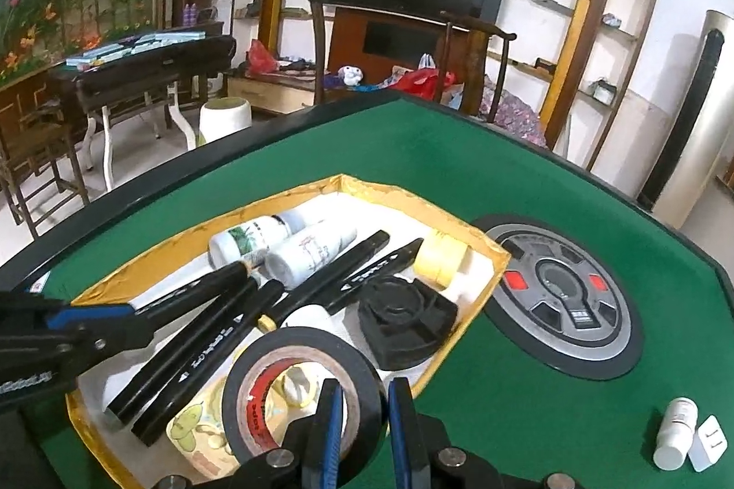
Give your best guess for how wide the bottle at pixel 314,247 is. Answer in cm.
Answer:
3.1
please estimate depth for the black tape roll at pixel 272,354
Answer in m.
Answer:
0.127
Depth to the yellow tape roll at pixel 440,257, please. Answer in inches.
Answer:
10.6
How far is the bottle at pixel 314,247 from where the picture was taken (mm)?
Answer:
256
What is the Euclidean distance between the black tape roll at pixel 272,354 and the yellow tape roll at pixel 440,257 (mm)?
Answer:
175
